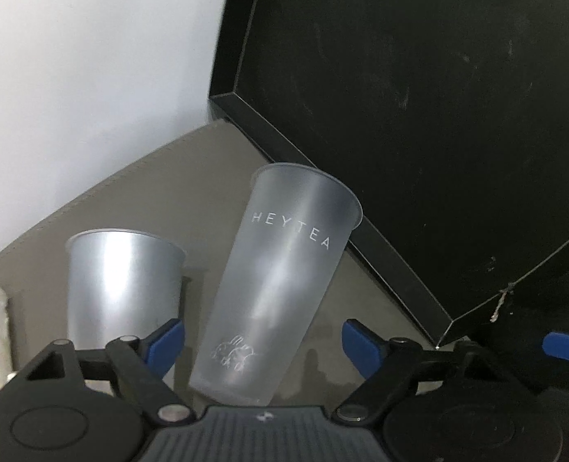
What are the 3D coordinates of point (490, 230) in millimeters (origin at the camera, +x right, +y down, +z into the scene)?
(136, -2, 167)

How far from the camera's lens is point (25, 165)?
0.612 feet

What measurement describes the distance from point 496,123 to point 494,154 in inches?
0.74

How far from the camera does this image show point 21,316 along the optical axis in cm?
17.6

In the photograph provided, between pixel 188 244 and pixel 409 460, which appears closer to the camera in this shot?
pixel 409 460

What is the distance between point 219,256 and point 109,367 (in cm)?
15.3

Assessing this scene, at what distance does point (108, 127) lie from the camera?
0.23 metres

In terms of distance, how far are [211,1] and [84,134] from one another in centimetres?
15.8

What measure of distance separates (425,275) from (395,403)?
0.579 ft

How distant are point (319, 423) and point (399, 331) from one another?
0.19m

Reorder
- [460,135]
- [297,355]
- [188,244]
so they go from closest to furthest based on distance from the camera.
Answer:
[460,135]
[297,355]
[188,244]

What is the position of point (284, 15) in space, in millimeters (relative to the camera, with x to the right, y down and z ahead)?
(3, -173, 199)

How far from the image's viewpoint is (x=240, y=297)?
16.1cm

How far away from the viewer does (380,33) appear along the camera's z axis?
16.1 cm

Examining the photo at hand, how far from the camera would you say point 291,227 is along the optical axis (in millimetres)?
169

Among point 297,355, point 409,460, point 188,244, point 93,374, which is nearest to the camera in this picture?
point 409,460

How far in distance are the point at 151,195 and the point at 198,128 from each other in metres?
0.09

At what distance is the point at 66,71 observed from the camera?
0.532ft

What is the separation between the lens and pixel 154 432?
4.8 centimetres

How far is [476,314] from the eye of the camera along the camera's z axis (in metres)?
0.19

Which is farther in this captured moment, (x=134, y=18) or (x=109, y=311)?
(x=134, y=18)

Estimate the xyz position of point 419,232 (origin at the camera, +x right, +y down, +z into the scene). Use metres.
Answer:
(0.100, 0.000, 0.211)

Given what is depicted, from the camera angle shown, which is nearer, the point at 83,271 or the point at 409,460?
the point at 409,460
